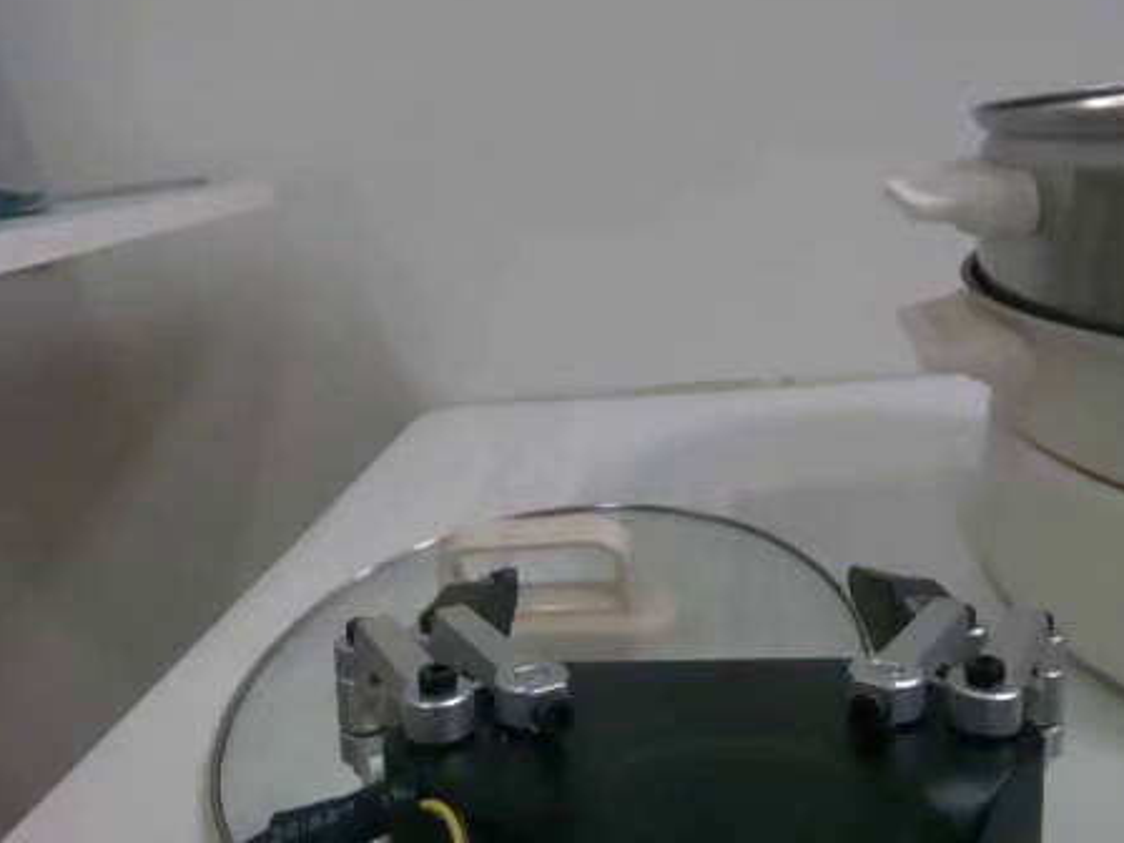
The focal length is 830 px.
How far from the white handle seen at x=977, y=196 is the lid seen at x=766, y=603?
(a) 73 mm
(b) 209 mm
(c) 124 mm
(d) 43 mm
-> b
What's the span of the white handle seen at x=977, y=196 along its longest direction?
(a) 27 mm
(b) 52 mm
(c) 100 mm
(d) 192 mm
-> b
